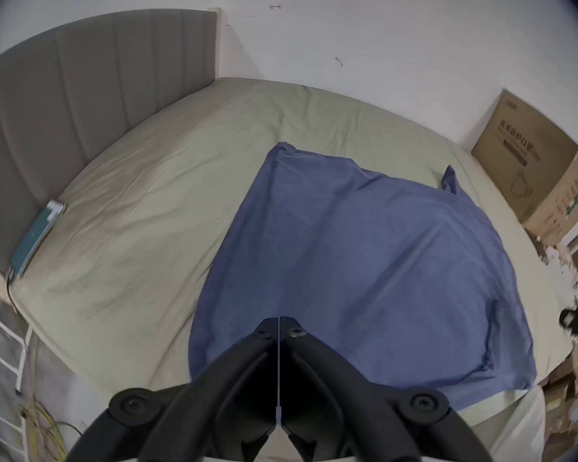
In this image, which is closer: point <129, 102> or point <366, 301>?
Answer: point <366, 301>
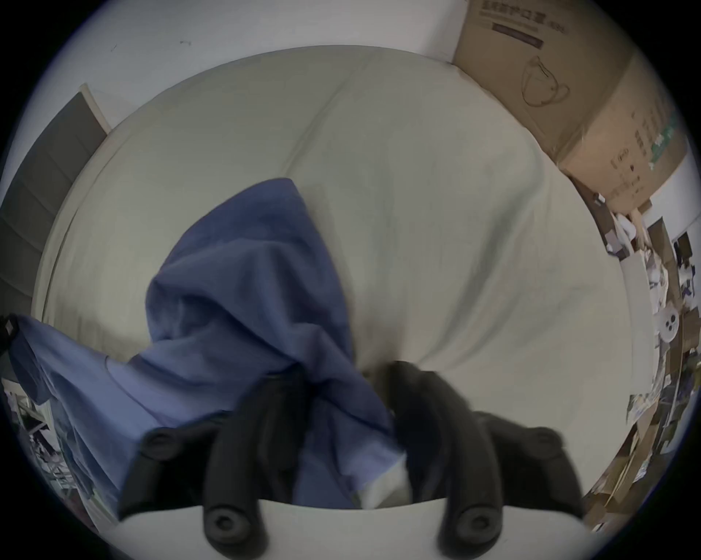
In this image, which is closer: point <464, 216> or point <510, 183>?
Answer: point <464, 216>
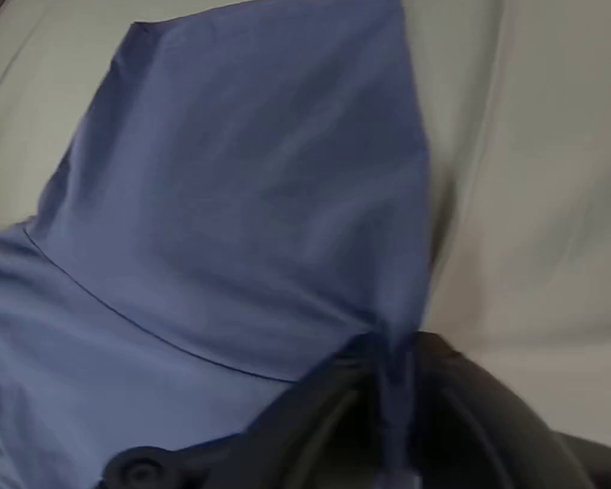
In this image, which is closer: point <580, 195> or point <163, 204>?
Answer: point <580, 195>
